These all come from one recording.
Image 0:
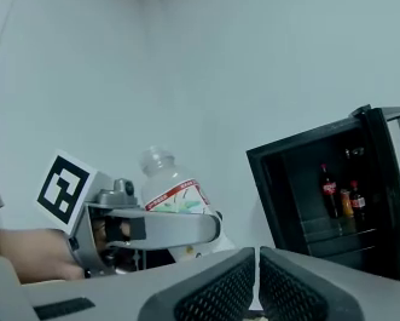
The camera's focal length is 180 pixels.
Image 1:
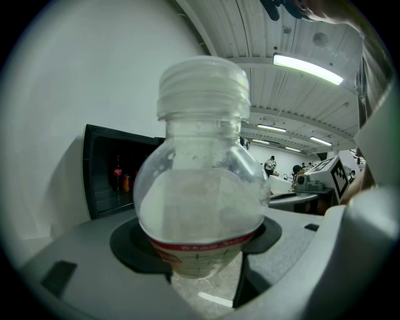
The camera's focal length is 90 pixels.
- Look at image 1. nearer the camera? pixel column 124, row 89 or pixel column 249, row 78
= pixel column 124, row 89
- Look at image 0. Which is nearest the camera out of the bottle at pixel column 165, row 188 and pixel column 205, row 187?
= bottle at pixel column 165, row 188
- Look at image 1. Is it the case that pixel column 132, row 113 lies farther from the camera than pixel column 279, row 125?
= nope
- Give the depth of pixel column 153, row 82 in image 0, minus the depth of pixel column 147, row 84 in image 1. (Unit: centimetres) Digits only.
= 61.1
